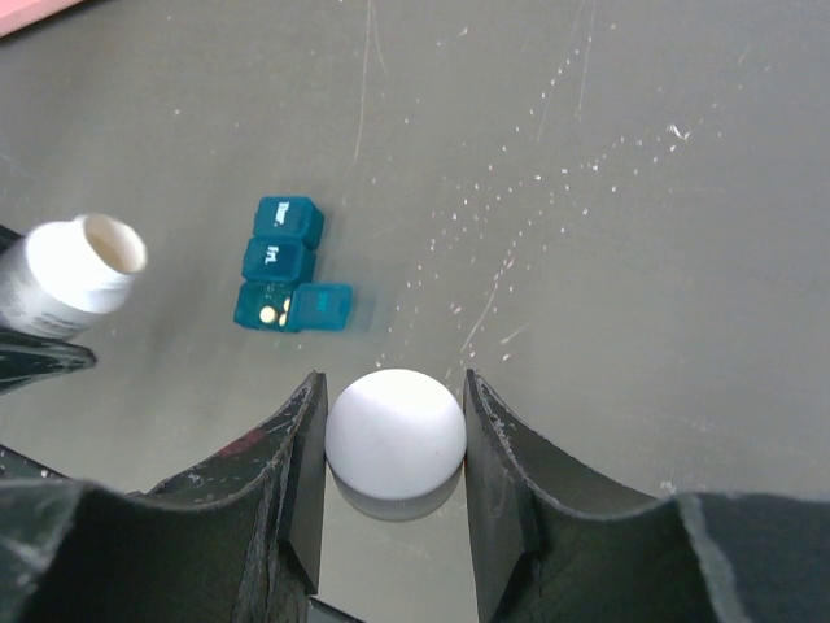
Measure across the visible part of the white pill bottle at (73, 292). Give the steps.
Physical size ≈ 5.8 cm
Edge pixels: (73, 219), (73, 336)
Size in the image = 336 - 219 = 117 px
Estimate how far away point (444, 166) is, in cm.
33.1
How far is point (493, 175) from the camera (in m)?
0.319
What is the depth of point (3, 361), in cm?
23.6
